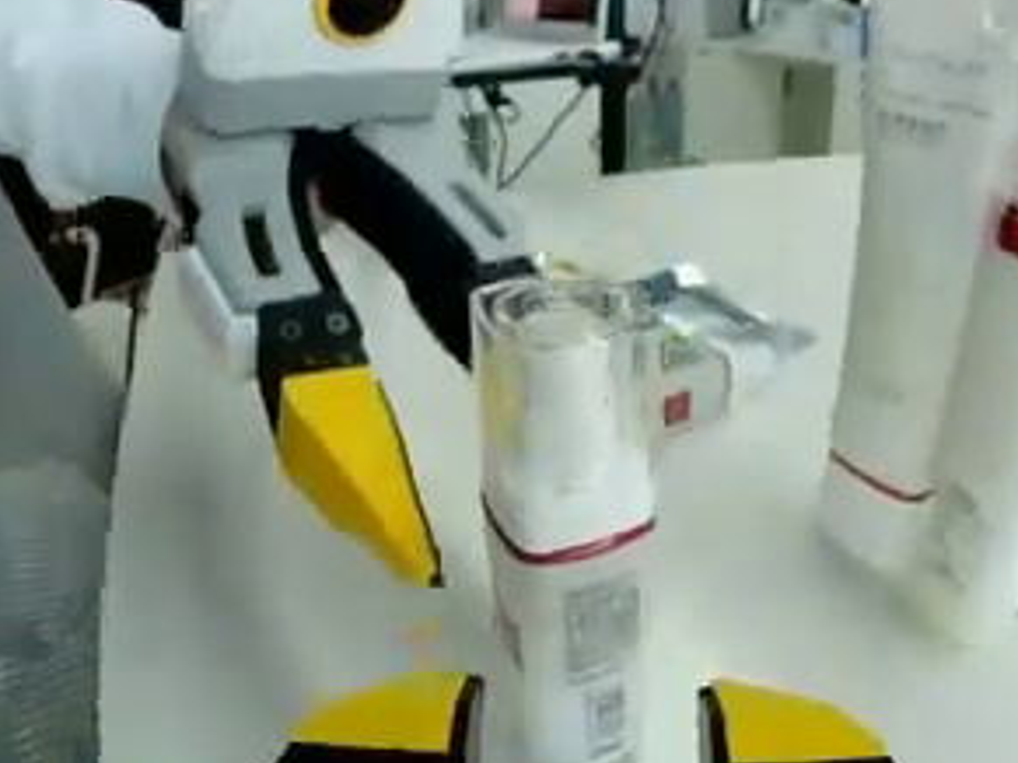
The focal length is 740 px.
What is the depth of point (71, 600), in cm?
24.0
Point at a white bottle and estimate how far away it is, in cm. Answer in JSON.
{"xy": [557, 341], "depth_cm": 11.7}
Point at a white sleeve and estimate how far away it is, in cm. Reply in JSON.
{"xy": [50, 78], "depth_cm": 22.6}
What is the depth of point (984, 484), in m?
0.18
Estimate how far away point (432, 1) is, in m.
0.18
